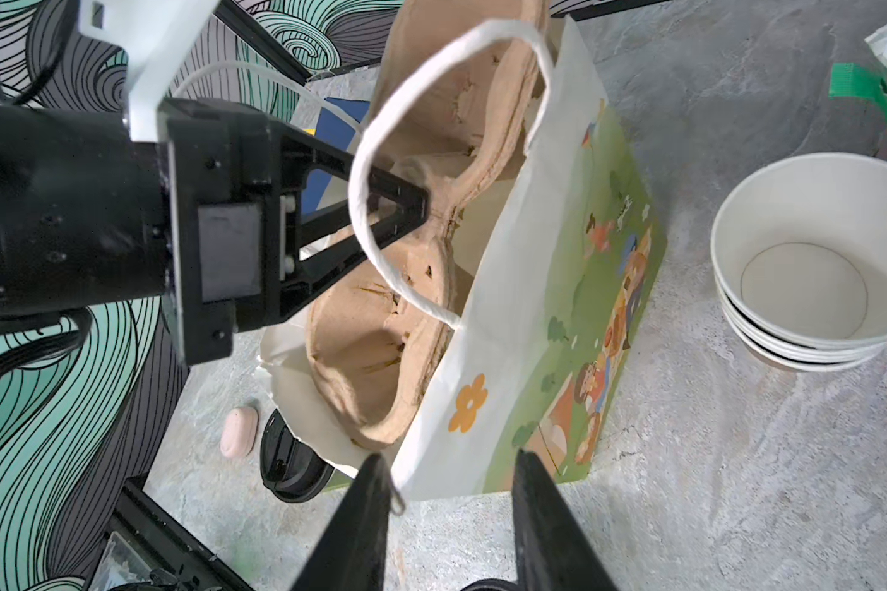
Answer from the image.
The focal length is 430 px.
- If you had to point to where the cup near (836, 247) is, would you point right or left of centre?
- Right.
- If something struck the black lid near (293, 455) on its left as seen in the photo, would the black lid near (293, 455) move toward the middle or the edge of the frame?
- The middle.
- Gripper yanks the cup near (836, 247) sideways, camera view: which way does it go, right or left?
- Left.
